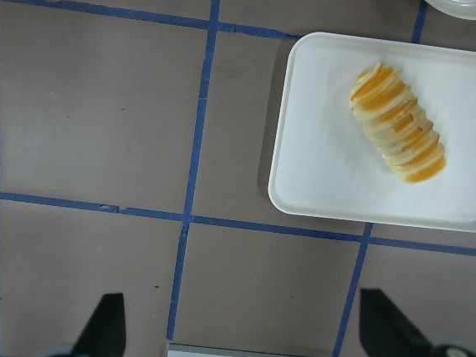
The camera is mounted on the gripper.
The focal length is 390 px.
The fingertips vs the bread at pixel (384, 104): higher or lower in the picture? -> lower
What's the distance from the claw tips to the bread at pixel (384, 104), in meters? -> 0.34 meters
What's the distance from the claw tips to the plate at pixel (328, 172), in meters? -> 0.36 meters
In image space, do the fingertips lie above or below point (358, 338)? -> above
